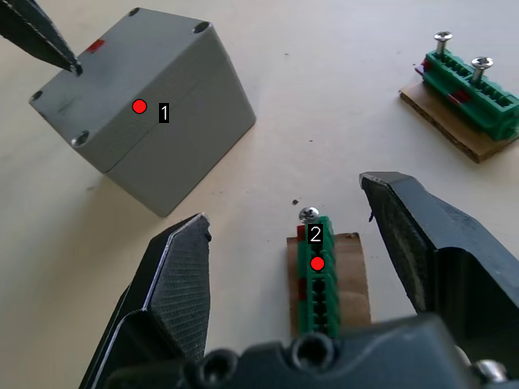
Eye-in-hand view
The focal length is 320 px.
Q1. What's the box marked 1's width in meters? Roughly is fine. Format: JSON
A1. {"value_m": 0.08}

